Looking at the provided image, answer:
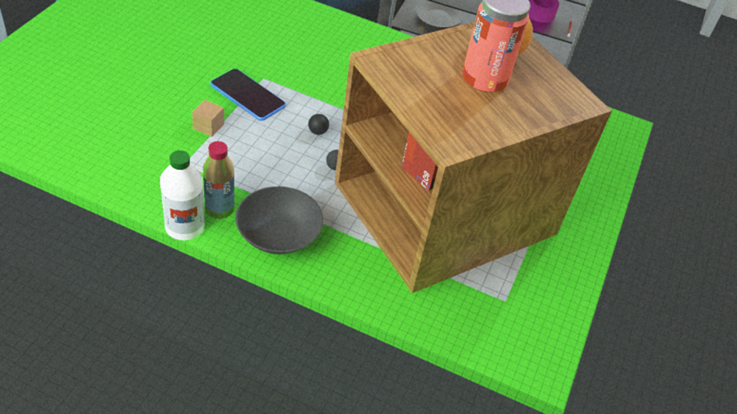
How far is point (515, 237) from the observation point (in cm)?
134.5

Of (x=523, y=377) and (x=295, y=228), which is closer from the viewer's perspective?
(x=523, y=377)

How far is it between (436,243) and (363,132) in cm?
22.9

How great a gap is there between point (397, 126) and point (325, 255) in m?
0.244

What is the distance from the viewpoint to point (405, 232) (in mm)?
1366

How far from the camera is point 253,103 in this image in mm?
1547

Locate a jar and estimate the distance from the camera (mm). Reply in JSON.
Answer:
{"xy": [495, 43], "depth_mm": 1134}

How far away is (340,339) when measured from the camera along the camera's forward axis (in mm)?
2149

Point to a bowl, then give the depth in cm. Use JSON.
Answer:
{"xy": [279, 219], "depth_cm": 136.5}

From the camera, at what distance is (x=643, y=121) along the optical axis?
1664mm

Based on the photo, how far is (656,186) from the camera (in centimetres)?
269.7

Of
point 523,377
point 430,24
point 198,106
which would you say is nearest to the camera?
point 523,377

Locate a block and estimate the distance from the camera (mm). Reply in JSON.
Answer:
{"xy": [208, 118], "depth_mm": 1456}

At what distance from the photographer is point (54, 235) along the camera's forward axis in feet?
7.450

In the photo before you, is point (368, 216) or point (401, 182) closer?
point (401, 182)

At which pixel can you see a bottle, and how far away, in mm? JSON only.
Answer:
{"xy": [219, 181], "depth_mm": 1291}

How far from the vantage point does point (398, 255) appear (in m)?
1.329

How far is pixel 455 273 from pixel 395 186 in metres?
0.193

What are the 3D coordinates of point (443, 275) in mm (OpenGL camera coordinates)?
(122, -111, -1309)

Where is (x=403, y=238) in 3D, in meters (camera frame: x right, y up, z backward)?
(0.059, -0.053, -1.356)

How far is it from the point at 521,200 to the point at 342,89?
1.679 ft
